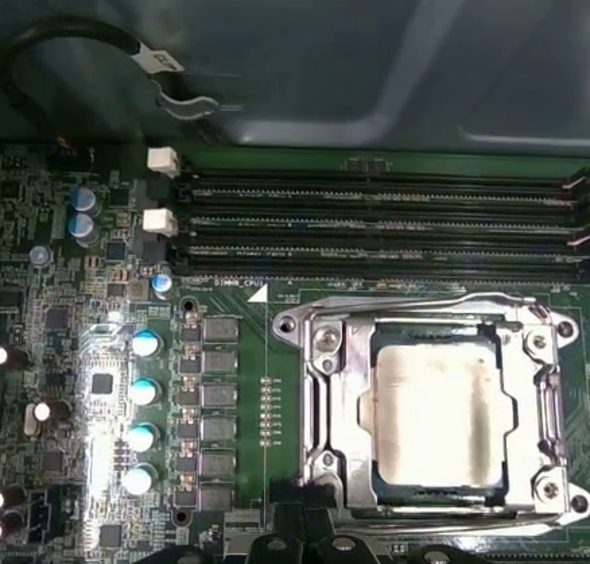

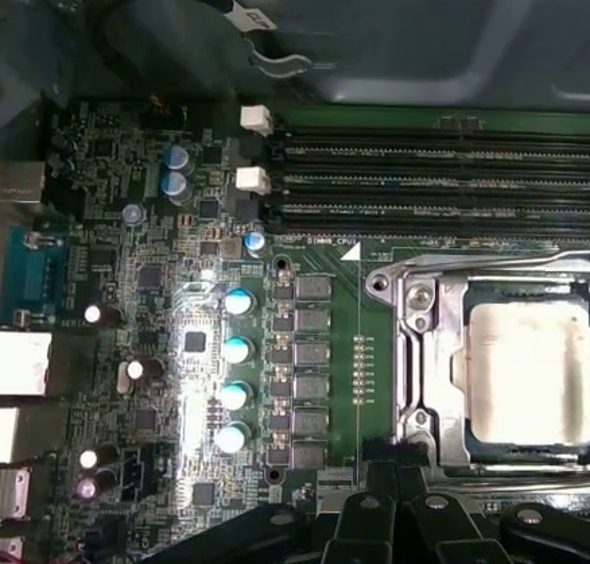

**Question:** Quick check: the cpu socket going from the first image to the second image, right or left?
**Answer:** Right

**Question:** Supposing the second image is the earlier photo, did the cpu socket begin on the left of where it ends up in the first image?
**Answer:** No

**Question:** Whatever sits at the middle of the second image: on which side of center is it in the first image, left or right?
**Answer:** Left

